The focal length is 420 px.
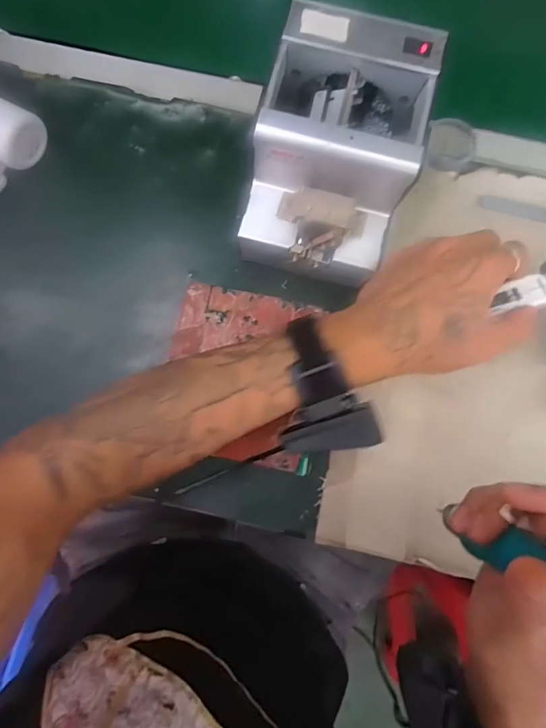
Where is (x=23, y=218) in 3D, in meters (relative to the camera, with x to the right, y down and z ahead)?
(-0.255, -0.151, 0.406)

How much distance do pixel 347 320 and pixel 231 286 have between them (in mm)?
169

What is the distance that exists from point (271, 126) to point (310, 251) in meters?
0.105

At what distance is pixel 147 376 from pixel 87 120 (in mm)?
311

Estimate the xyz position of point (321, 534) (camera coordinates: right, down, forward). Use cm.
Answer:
(4.3, 14.8, 41.2)

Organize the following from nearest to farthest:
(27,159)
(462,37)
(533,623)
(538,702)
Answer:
(533,623), (538,702), (27,159), (462,37)

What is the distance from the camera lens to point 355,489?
41.3 centimetres

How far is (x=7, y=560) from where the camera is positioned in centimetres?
23.8

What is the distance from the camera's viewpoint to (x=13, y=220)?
40.5cm

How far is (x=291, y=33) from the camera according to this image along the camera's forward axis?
0.276 meters

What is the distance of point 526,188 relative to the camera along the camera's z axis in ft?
1.396

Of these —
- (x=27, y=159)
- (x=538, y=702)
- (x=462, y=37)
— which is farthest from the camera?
(x=462, y=37)

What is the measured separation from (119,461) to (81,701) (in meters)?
0.123

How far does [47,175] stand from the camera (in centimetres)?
40.5

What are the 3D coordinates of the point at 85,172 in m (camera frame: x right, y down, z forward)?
(-0.198, -0.203, 0.411)

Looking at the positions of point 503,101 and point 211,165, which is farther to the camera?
point 503,101

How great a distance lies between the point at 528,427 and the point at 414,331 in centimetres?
22.9

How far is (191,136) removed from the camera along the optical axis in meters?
0.417

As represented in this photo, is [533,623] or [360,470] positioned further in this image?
[360,470]

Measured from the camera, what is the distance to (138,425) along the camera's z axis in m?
0.275

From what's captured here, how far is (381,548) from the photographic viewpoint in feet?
1.349

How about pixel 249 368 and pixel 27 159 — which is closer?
pixel 249 368

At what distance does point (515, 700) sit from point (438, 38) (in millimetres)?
421
